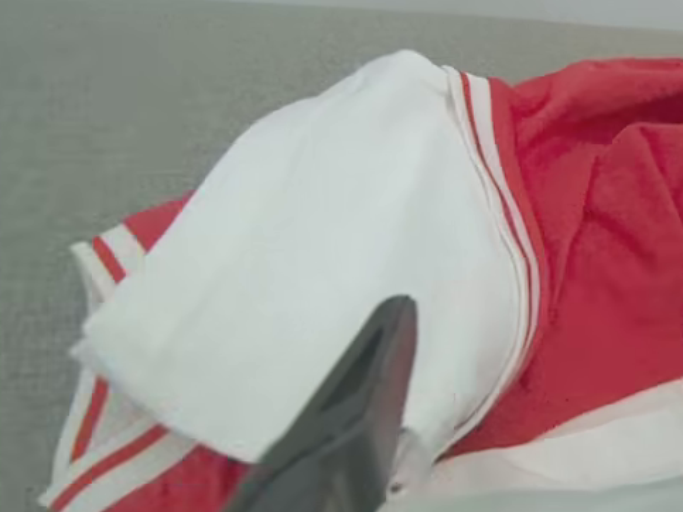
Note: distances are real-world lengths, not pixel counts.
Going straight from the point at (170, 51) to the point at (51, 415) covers 19.2 cm.
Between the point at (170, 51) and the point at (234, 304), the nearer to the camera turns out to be the point at (234, 304).
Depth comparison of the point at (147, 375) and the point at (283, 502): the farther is the point at (147, 375).
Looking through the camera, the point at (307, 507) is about 7.5 cm away.
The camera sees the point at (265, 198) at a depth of 18.7 cm.
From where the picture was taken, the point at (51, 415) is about 19.8 cm away.
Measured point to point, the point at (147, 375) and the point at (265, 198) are 5.1 cm apart.
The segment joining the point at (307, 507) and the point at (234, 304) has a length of 10.0 cm.
